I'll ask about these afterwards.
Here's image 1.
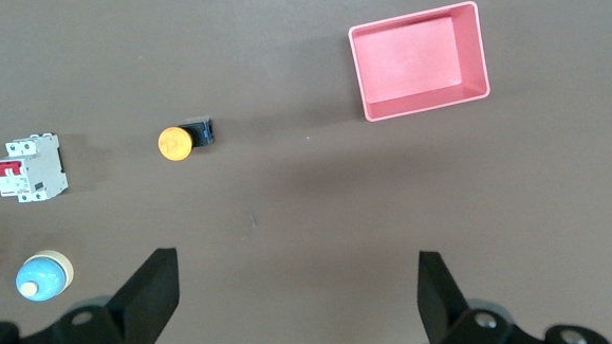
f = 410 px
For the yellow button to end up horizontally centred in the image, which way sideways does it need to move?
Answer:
right
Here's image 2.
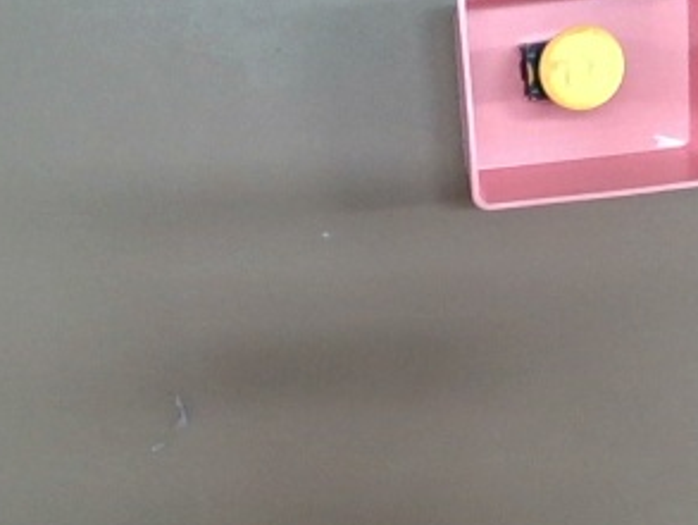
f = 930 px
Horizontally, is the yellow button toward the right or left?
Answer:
right
